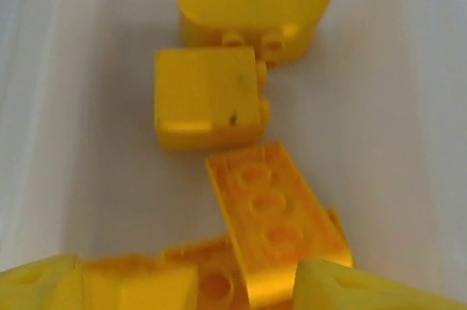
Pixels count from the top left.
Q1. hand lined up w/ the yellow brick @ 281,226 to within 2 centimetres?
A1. No

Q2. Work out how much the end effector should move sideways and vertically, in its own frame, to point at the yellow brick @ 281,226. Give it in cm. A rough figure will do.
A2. right by 3, then down by 2

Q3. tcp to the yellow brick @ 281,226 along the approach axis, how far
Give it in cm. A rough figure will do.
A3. 5

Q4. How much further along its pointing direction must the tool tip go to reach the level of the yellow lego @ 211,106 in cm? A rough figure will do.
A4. 8

